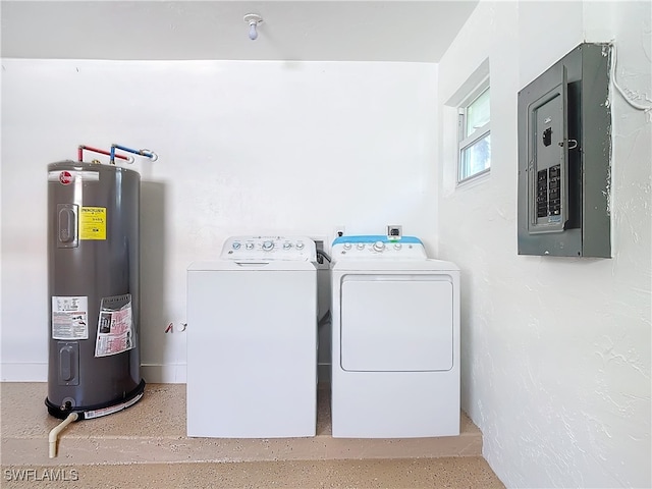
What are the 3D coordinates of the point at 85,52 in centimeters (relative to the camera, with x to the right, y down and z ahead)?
(-153, -122, 208)

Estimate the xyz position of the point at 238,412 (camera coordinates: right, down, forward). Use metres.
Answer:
(-0.40, 0.77, 1.51)

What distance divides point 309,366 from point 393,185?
131 cm

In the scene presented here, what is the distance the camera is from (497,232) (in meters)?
1.41

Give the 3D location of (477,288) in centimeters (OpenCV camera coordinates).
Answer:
(74, 22, 159)

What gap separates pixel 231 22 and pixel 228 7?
0.38 feet

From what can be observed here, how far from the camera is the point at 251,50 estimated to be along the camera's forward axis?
2.05 meters

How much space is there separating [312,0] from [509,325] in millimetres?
1751

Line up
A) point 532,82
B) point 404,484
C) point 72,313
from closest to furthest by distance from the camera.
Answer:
point 532,82 → point 404,484 → point 72,313

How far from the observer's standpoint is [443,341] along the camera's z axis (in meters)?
1.50

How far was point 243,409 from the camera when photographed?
59.4 inches

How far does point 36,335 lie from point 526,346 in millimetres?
2834

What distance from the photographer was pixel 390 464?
60.4 inches

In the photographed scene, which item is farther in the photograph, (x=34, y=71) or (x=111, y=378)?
(x=34, y=71)

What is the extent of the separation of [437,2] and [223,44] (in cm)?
123

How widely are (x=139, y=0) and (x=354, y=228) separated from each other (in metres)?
1.67

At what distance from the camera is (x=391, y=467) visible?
1513 mm

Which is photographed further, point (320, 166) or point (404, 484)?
point (320, 166)

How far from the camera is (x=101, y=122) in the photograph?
7.15ft

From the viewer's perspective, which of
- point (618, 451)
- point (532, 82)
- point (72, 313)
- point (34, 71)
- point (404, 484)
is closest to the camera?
point (618, 451)

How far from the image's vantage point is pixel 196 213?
220 cm

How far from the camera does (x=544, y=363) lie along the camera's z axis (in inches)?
43.9

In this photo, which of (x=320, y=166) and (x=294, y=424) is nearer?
(x=294, y=424)
